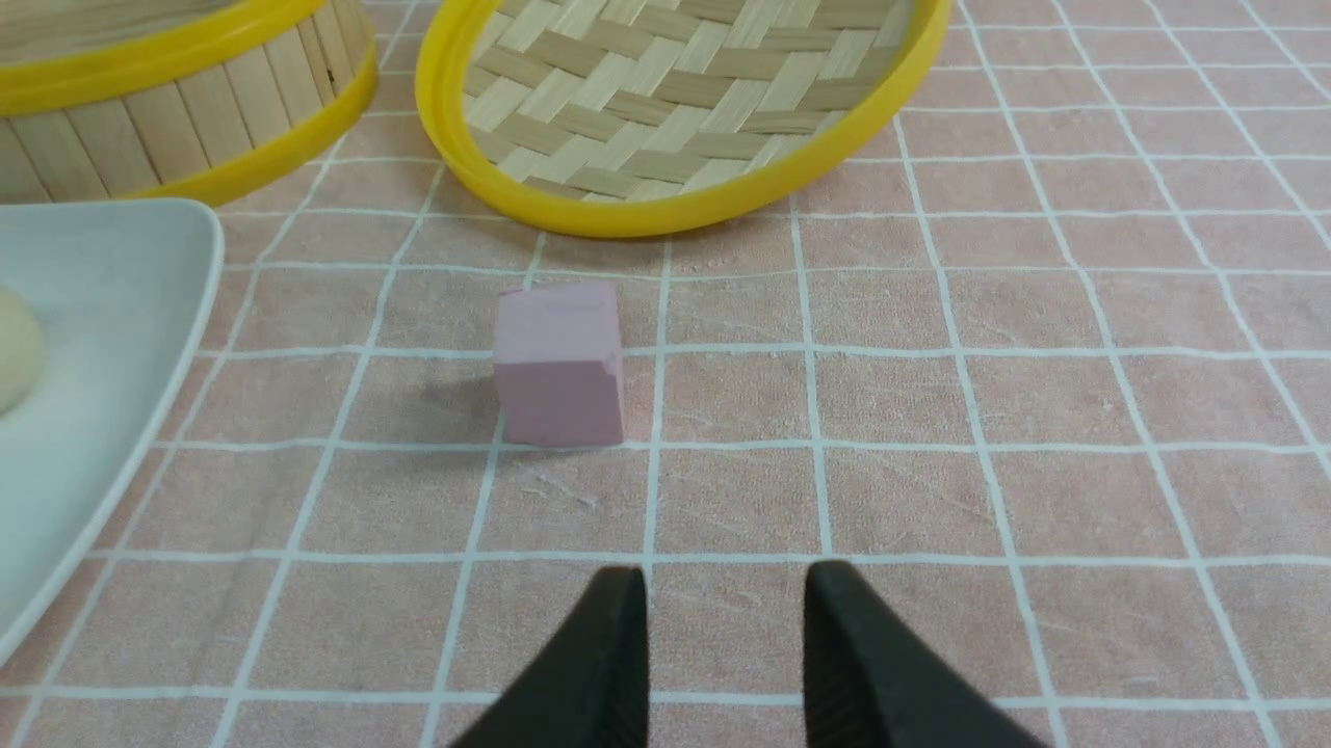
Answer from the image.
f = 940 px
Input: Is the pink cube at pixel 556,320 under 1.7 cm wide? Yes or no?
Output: no
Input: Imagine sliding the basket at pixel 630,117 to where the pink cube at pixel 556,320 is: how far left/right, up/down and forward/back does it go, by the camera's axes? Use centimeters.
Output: left: 1.4 cm, then down: 9.5 cm, then back: 12.8 cm
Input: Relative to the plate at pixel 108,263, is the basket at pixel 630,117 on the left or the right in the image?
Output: right
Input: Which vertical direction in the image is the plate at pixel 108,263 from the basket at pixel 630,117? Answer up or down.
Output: down
